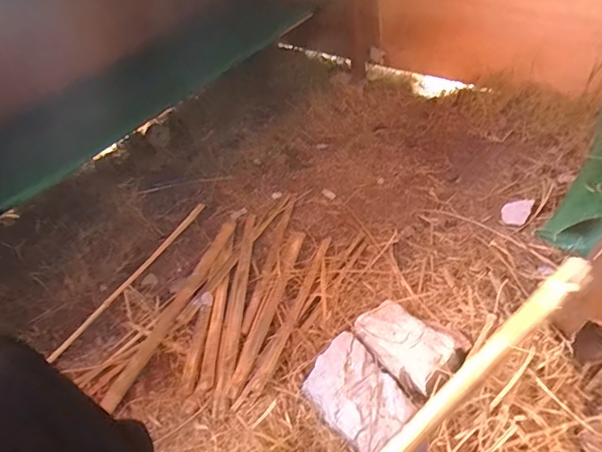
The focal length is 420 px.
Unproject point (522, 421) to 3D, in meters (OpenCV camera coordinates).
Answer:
(0.362, 0.320, 0.685)

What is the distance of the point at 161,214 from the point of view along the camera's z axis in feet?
4.012

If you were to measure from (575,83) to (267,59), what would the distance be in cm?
115.8

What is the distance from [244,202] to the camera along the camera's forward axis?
1.267 meters

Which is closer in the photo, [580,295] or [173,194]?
[580,295]

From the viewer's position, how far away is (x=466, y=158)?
130.5 centimetres

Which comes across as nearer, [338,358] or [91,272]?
[338,358]

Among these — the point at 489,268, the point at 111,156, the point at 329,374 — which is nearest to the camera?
the point at 329,374

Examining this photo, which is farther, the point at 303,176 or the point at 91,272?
the point at 303,176

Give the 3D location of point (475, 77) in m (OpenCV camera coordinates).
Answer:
(0.647, -0.551, 1.552)

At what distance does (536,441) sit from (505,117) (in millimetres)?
1069

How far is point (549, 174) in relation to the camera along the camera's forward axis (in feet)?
3.907

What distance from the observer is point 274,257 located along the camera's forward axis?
3.534ft

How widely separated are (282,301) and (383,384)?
0.311 m

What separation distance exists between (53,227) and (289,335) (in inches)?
29.73

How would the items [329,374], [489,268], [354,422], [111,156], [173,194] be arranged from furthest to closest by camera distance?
[111,156] > [173,194] > [489,268] > [329,374] > [354,422]

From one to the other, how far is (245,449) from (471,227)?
0.780 metres

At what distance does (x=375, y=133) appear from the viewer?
1466mm

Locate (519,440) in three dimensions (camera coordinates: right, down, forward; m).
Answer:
(0.347, 0.340, 0.664)

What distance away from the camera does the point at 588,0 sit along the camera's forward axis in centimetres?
129.6

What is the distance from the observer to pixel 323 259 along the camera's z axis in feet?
3.454

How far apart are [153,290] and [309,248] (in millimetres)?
404

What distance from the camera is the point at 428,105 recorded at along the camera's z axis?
5.015ft
